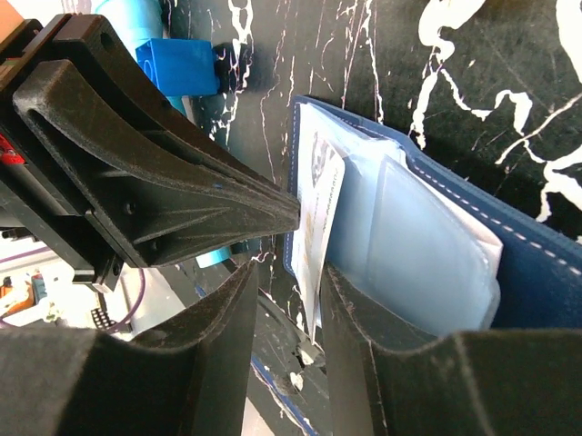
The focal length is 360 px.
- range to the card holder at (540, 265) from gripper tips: 8.8 centimetres
